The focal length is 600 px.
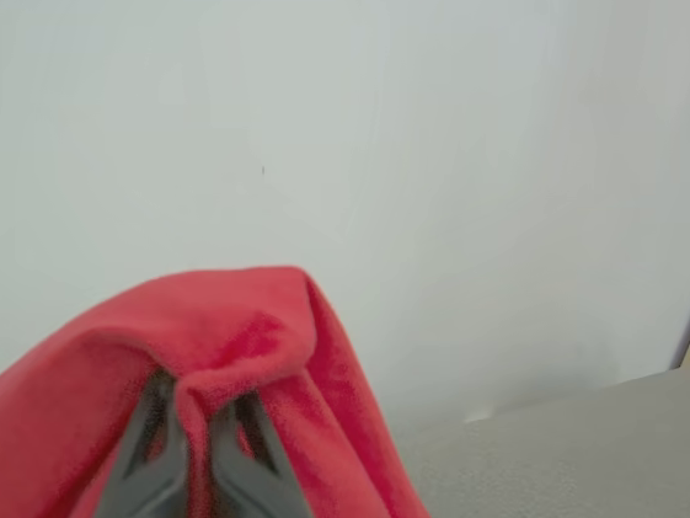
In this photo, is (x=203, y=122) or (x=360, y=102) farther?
(x=360, y=102)

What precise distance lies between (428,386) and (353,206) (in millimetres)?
397

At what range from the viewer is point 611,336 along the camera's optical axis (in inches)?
58.39

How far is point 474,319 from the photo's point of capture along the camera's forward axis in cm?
109.5

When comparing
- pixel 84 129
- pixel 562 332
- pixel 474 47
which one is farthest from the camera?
pixel 562 332

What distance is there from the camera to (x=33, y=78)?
0.508m

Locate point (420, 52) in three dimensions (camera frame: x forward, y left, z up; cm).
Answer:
(83.0, -8.7, 25.5)

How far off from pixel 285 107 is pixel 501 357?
69.6 centimetres

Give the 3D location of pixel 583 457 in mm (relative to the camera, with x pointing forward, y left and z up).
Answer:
(680, -245, -209)

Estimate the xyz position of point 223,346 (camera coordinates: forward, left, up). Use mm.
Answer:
(97, 19, -14)

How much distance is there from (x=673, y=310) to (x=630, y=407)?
3.132 ft

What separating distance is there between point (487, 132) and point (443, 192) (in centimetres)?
11.0

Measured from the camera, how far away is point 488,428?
2.369ft

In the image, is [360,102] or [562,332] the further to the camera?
[562,332]

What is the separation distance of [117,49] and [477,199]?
61.1cm

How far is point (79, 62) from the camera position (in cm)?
53.3

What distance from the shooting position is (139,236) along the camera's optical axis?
2.032 feet

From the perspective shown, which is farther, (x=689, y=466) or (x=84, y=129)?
(x=689, y=466)

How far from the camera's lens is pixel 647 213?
1400mm

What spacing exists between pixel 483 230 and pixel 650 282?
2.210 ft

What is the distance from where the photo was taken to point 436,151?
2.963 feet

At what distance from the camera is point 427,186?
2.999 ft

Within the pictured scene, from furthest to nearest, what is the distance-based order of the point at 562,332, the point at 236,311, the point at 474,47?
the point at 562,332, the point at 474,47, the point at 236,311
